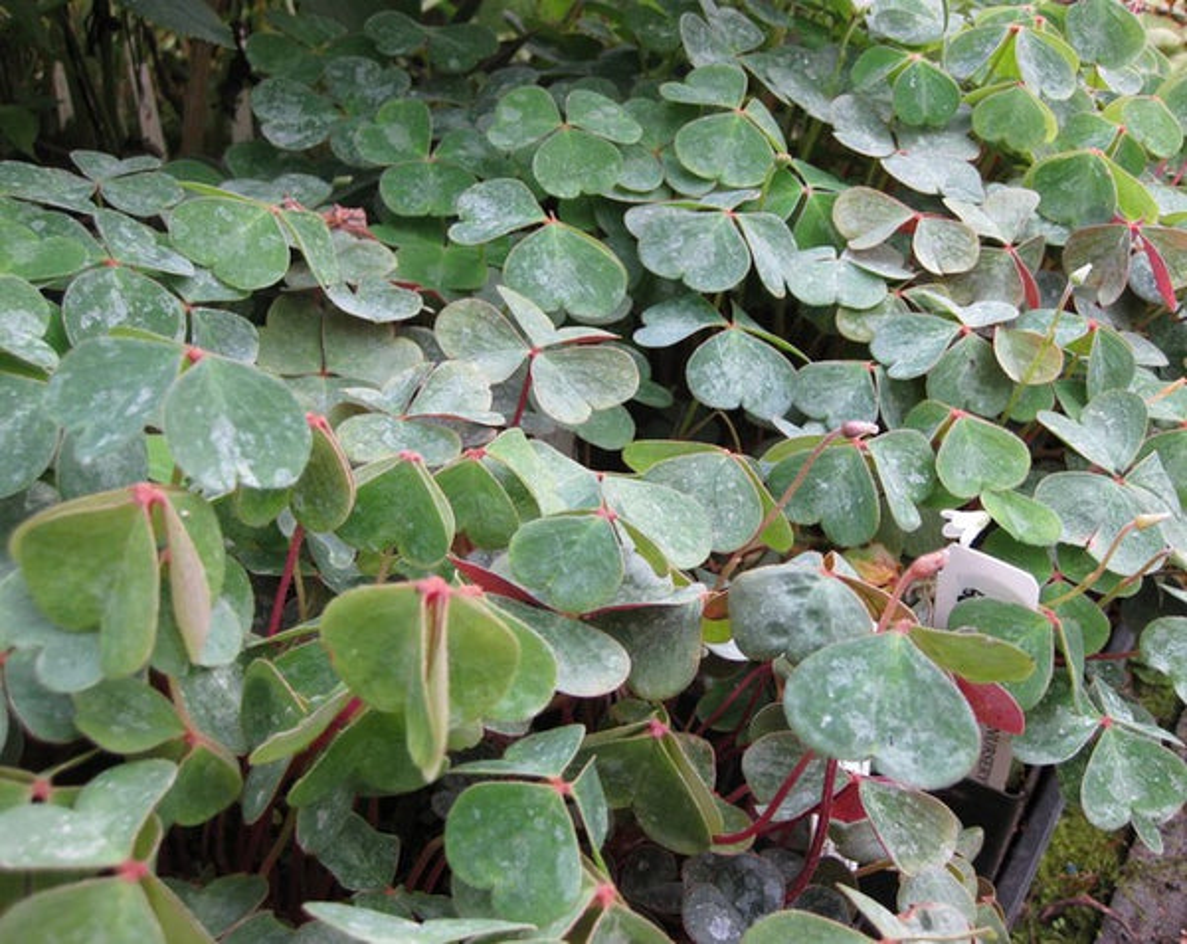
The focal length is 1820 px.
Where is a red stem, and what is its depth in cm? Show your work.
Position in the image: (816, 836)
Edge pixels: (790, 903), (835, 762)
Size in the image = √((835 - 790)² + (903 - 762)²) = 148 px
Actual size ≈ 5.0 cm
Distance from the camera = focal length · actual size / size in the image = 1820 · 5.0 / 148 = 61.5 cm
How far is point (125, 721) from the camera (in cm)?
52.6
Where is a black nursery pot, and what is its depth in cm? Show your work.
Position in the image: (1009, 832)
Edge pixels: (1011, 925), (1027, 772)
Size in the image = √((1027 - 1011)² + (925 - 772)²) = 154 px
Actual size ≈ 6.7 cm
Distance from the camera = focal length · actual size / size in the image = 1820 · 6.7 / 154 = 79.2 cm
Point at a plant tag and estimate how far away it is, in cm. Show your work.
Position in the image: (994, 586)
Edge pixels: (978, 551), (996, 788)
Size in the image = √((996 - 978)² + (788 - 551)²) = 238 px
Actual size ≈ 9.0 cm
Distance from the camera = focal length · actual size / size in the image = 1820 · 9.0 / 238 = 68.8 cm
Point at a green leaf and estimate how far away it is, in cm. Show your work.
Position in the image: (883, 711)
Edge pixels: (794, 671), (978, 751)
Size in the image = √((978 - 794)² + (751 - 671)²) = 201 px
Actual size ≈ 6.1 cm
Distance from the camera = focal length · actual size / size in the image = 1820 · 6.1 / 201 = 55.2 cm
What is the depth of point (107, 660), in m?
0.507
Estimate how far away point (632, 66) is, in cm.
104.1
